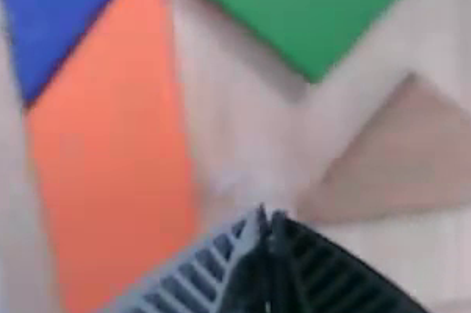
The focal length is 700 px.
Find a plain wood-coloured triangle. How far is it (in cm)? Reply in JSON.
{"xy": [423, 155], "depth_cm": 13.6}
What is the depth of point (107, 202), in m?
0.131
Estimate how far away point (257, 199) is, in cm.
13.6
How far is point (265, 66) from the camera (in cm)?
13.0
